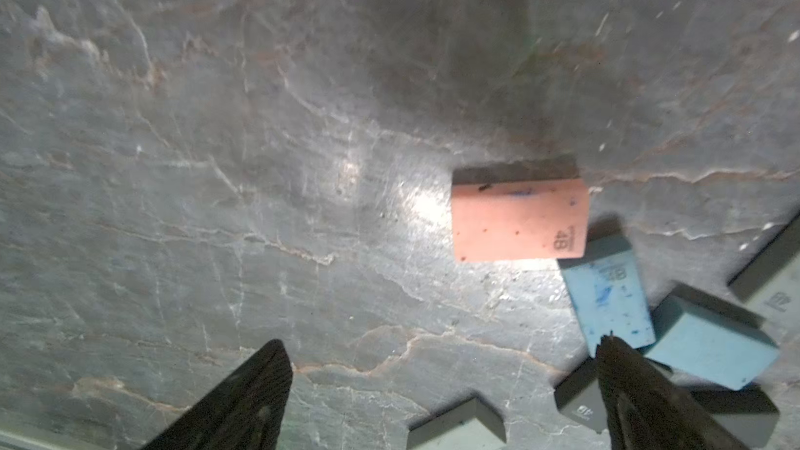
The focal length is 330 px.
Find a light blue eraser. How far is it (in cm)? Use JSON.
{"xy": [608, 298], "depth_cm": 11.6}
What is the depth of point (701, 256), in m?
0.120
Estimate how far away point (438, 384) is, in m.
0.155
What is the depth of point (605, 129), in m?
0.103
